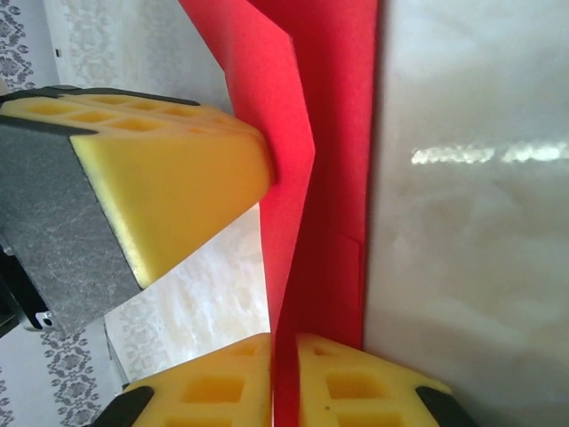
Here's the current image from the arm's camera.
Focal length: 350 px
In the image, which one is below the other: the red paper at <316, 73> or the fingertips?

the fingertips

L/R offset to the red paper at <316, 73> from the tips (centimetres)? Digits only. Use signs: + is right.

0.6

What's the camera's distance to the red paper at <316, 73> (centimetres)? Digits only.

7.2

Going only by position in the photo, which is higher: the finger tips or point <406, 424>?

the finger tips

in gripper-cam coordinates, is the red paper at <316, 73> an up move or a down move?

up

